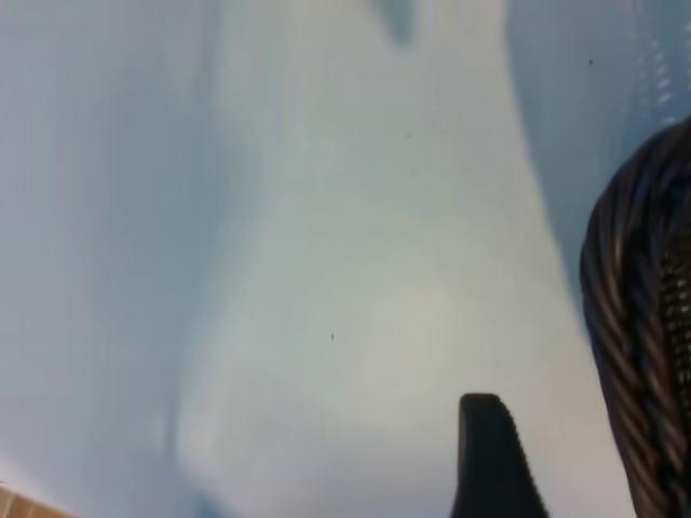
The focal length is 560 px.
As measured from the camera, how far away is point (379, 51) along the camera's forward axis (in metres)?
0.18

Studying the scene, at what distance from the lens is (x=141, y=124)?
22.0 cm

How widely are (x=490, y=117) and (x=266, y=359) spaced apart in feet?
0.44

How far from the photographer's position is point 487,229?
20.1cm

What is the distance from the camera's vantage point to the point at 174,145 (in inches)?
8.64

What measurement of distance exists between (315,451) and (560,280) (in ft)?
0.43

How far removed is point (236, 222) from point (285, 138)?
0.137 ft

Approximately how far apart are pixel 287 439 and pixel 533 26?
0.20 metres

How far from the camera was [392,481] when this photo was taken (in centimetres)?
25.7

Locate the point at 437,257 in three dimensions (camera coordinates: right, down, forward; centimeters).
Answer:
(3.1, 0.4, 20.7)

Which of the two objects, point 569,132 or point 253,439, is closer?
point 569,132

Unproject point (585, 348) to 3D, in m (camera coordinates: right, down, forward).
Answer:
(0.090, 0.039, 0.219)

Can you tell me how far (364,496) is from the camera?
263 millimetres

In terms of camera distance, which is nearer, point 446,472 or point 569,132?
point 569,132

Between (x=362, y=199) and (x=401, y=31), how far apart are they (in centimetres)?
5.7

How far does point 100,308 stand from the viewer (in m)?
0.25

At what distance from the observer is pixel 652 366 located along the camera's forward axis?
0.21m

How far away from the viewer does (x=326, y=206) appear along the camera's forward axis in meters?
0.21

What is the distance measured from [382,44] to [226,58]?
0.06 m

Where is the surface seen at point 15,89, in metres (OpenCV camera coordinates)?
(-0.133, -0.062, 0.224)

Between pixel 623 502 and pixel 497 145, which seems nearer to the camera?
pixel 497 145
